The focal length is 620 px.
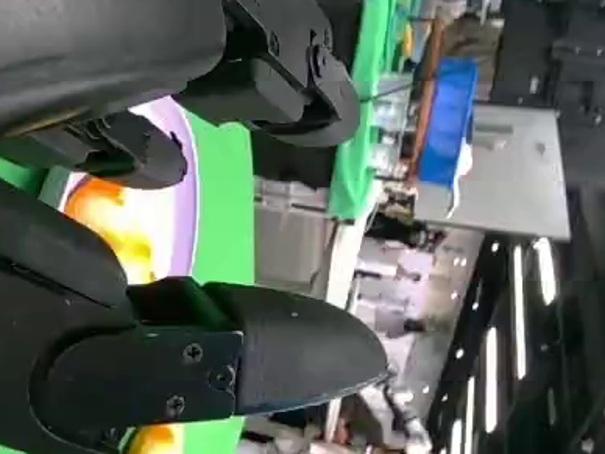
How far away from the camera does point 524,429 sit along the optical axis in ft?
20.46

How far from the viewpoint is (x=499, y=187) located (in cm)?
159.6

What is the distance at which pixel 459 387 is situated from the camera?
645.1 cm

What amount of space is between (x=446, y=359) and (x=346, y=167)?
5.59m

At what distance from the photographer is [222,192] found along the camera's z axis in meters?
0.58

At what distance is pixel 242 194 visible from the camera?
2.152 ft

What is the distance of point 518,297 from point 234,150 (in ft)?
19.97

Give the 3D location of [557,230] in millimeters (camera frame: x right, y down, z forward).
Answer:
(588, 8, 1490)

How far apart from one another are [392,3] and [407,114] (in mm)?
200

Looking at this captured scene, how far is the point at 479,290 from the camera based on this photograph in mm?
6358

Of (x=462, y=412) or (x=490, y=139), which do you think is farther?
(x=462, y=412)

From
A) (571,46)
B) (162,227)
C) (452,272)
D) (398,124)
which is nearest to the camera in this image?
(162,227)

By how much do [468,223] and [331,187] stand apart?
46.8 centimetres

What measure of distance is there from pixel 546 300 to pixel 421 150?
547.3cm

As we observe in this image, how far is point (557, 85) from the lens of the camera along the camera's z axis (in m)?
2.38

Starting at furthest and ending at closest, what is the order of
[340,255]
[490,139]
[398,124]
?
[490,139], [340,255], [398,124]

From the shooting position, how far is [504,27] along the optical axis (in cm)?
246.3

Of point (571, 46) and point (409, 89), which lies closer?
point (409, 89)

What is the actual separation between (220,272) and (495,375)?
6230mm

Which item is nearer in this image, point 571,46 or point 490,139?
point 490,139

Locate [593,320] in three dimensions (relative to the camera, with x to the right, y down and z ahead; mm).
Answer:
(2516, 820, 5599)

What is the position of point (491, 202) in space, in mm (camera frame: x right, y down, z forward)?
(460, -61, 1563)

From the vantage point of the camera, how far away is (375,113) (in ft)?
3.67
